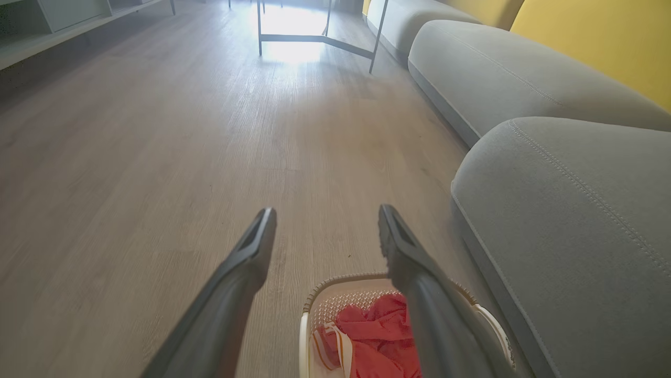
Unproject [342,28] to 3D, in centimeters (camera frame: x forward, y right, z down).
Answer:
(245.3, 8.2, -147.0)

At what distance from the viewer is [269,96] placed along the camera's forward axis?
1248mm

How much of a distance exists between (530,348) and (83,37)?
2.665 meters

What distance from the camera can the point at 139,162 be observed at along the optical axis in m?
0.814

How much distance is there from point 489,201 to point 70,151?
4.109 feet

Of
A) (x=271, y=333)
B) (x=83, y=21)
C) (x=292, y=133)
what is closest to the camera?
(x=271, y=333)

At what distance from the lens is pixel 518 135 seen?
0.522m

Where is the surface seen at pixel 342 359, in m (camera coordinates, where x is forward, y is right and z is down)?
(0.386, 0.014, 0.276)

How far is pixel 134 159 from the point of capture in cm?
82.0

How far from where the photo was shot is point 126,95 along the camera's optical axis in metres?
1.115

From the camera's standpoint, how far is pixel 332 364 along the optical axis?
404 millimetres

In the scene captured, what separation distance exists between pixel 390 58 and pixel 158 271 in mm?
1975

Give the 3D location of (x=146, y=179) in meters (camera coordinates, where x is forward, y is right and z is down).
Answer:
(0.764, -0.567, -0.002)

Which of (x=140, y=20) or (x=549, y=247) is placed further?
(x=140, y=20)

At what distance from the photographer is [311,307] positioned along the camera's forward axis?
396mm

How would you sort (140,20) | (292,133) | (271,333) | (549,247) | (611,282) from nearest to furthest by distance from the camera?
1. (611,282)
2. (549,247)
3. (271,333)
4. (292,133)
5. (140,20)

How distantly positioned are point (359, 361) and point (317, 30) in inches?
97.62

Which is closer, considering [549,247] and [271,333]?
[549,247]

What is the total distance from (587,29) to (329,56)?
55.51 inches

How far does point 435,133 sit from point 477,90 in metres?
0.239

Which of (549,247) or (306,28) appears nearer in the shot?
(549,247)

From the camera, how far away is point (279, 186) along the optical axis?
0.801 meters

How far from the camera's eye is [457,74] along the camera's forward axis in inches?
44.27
